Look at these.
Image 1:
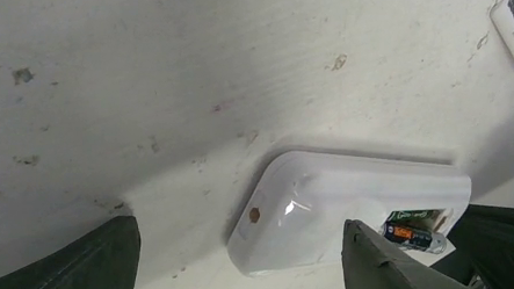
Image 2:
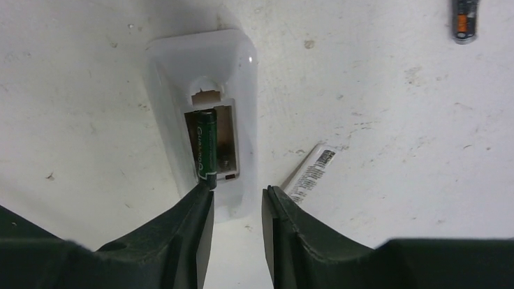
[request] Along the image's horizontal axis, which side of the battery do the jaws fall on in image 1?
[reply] left
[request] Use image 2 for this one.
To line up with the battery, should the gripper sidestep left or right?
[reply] right
